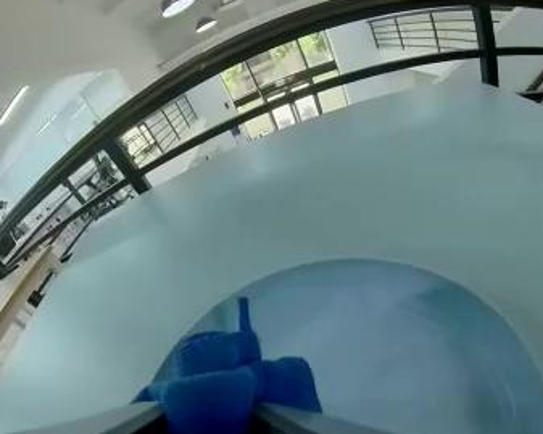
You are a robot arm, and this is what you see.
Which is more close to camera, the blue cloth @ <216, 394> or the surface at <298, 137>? the blue cloth @ <216, 394>
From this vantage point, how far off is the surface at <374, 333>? 15.9 cm
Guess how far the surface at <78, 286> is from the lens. 37.0 cm
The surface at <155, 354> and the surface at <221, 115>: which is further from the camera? the surface at <221, 115>
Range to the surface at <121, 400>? 15.4 cm
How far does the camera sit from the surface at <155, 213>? 50.1 cm
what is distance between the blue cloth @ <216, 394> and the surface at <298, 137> 53.6 cm
